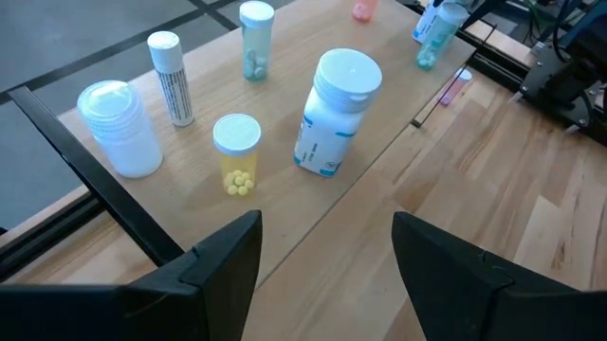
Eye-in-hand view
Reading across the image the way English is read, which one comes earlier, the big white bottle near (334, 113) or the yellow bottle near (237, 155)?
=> The yellow bottle
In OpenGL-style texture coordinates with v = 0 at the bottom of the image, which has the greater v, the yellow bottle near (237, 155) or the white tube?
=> The white tube
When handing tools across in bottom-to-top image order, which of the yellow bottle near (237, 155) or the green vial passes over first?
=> The yellow bottle
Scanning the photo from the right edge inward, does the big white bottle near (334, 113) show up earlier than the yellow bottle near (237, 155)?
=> Yes
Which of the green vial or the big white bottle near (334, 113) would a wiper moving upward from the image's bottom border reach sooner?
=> The big white bottle
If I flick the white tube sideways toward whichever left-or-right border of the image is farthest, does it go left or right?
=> Right
